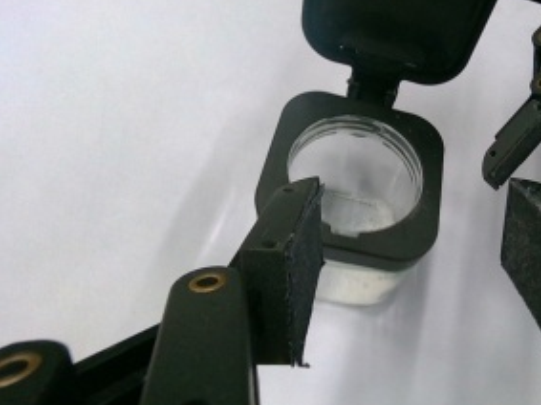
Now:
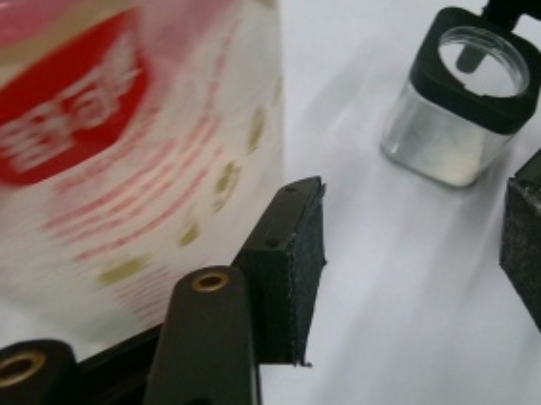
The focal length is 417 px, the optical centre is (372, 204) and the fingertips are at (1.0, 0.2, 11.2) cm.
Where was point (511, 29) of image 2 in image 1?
[391, 104]
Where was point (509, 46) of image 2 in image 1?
[391, 131]
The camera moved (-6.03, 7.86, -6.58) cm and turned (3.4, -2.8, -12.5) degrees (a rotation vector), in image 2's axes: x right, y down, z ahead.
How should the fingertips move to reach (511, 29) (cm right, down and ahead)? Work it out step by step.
Same point in image 1: (391, 104)
Lens distortion: small
With the camera's turn undone = (391, 104) rotated by (-3.4, 2.8, 12.5) degrees = (429, 138)
Parallax in y = 138 - 29 = 109 px
Pixels from centre = 138 - 204 = -66 px
Depth = (focal length * move down - pixels from centre * move ahead) / parallax = (417 * 7.86 - (-66) * (-6.58)) / 109 = (3277.62 - 434.28) / 109 = 2843.34 / 109 = 26.1 cm
Right of the camera = (x - centre x) * depth / focal length = (511 - 372) * 26.1 / 417 = 8.7 cm
Down from the camera = (y - centre y) * depth / focal length = (29 - 204) * 26.1 / 417 = -11.0 cm
From the fingertips = (right, down, depth) - fingertips = (8.7, -11.0, 26.1) - (1.0, 0.2, 11.2) = (7.7, -11.2, 14.9) cm
If I closed now, would that point be between the fingertips? no
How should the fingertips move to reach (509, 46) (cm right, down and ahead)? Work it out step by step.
Same point in image 1: (391, 131)
Lens distortion: small
With the camera's turn undone = (391, 131) rotated by (-3.4, 2.8, 12.5) degrees = (424, 164)
Parallax in y = 164 - 46 = 118 px
Pixels from centre = 164 - 204 = -40 px
Depth = (focal length * move down - pixels from centre * move ahead) / parallax = (417 * 7.86 - (-40) * (-6.58)) / 118 = (3277.62 - 263.2) / 118 = 3014.42 / 118 = 25.5 cm
Right of the camera = (x - centre x) * depth / focal length = (509 - 372) * 25.5 / 417 = 8.4 cm
Down from the camera = (y - centre y) * depth / focal length = (46 - 204) * 25.5 / 417 = -9.7 cm
From the fingertips = (right, down, depth) - fingertips = (8.4, -9.7, 25.5) - (1.0, 0.2, 11.2) = (7.4, -9.9, 14.3) cm
If I closed now, would that point be between the fingertips? no
